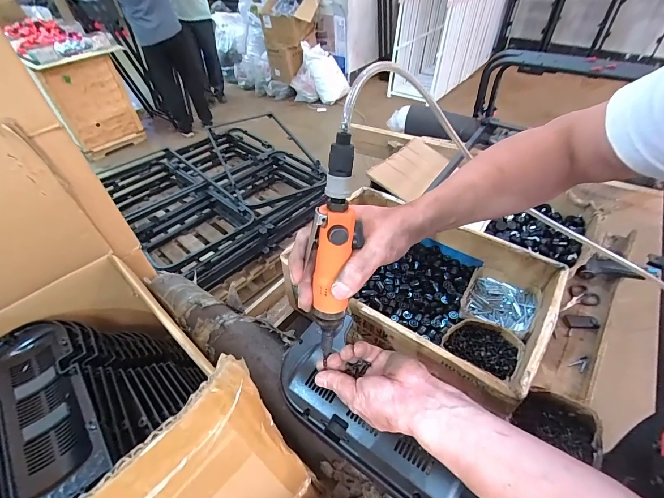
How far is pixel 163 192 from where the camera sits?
2149 mm

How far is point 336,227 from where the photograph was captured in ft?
1.019

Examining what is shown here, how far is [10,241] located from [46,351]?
182mm

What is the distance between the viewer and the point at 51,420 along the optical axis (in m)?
0.457

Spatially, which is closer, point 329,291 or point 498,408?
point 329,291

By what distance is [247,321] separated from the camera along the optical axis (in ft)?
2.011

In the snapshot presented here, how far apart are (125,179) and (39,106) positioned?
1778mm

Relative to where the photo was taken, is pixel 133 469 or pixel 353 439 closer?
pixel 133 469

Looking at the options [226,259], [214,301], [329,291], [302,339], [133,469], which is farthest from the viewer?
[226,259]

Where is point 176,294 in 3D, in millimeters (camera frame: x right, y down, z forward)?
(-307, 89, 648)

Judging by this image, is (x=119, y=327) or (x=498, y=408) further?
(x=119, y=327)

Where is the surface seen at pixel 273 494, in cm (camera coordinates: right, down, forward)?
(-5.3, 22.4, 30.0)

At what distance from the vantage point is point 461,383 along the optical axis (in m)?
0.567

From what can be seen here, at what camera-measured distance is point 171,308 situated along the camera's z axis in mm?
624

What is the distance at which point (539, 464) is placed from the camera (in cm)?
29.2

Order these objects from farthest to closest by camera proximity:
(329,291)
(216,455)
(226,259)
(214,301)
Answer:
(226,259) → (214,301) → (329,291) → (216,455)

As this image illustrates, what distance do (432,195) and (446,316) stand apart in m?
0.476

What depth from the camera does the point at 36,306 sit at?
572 mm

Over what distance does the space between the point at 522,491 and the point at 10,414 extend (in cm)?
64.1

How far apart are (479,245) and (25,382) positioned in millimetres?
871

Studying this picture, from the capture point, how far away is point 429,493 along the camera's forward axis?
0.372 meters

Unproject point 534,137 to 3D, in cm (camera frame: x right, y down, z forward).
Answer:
(24.4, -13.5, 39.8)

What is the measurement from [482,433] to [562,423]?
0.430 metres
